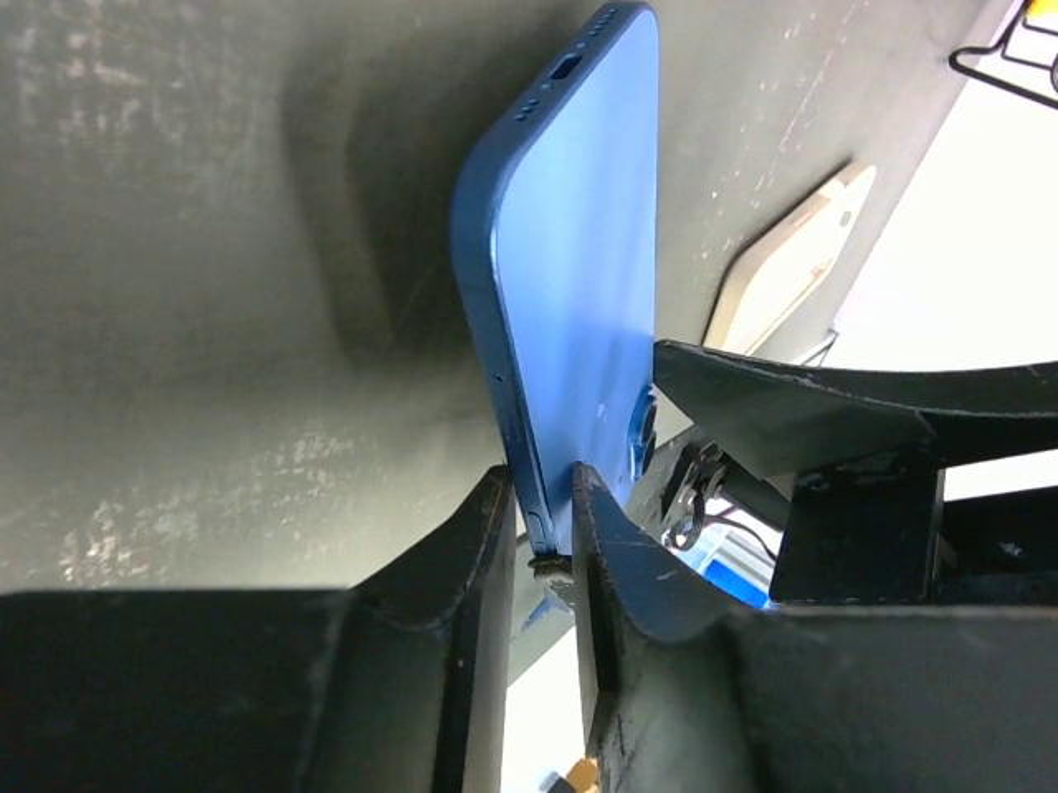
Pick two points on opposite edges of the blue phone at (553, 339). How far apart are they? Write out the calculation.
Real size ~ 10.0 cm
Edge pixels: (551, 552), (556, 60)
Size in the image = sqrt((556 - 551)**2 + (552 - 60)**2) = 492 px
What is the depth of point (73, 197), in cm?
7.2
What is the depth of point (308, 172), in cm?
9.4
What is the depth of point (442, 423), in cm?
15.9
